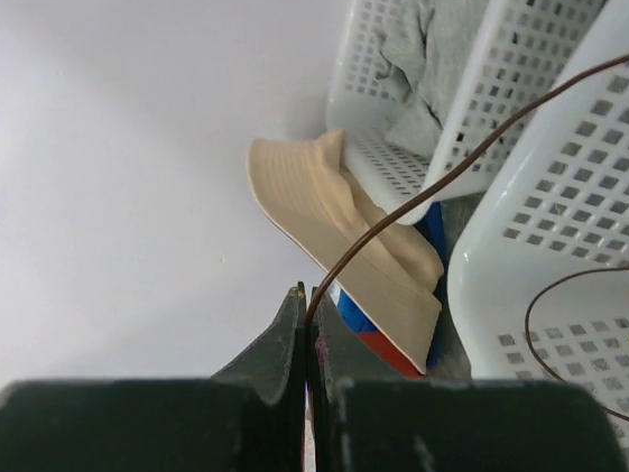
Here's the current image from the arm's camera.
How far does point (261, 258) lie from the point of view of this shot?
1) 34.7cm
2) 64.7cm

2)

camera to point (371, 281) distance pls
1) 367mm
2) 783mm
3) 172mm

1)

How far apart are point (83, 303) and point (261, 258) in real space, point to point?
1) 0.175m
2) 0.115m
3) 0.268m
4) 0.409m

3)

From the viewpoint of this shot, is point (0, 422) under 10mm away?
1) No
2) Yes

1)

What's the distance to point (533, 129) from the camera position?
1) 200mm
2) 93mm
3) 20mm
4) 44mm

1)

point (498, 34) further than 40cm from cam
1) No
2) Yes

1)

